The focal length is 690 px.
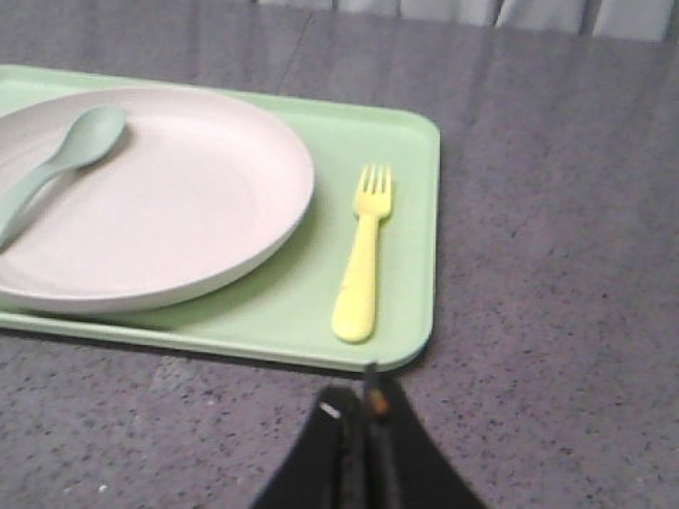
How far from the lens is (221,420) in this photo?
321 mm

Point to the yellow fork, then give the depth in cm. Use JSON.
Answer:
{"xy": [362, 252], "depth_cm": 40.9}

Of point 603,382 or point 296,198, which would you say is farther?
point 296,198

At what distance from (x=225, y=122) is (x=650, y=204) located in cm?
30.4

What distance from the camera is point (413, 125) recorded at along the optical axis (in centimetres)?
53.6

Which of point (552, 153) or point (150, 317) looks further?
point (552, 153)

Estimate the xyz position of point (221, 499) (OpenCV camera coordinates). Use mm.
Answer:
(-49, 101, 290)

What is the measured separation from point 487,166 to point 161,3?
411 millimetres

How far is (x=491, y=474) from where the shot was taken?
1.002 feet

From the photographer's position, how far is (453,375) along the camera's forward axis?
1.147ft

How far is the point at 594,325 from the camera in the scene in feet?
1.257

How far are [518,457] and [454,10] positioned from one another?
53.9 centimetres

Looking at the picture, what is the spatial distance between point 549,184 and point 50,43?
45.6 centimetres

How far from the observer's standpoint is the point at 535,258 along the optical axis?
42.7 centimetres

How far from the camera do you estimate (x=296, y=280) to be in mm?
396

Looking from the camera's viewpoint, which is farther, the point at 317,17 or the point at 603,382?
the point at 317,17

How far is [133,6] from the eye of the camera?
71.3cm

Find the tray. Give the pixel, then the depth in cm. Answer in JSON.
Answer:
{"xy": [395, 334], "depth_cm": 36.6}

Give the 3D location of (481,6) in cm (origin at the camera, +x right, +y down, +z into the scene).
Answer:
(14.5, -25.3, 71.0)
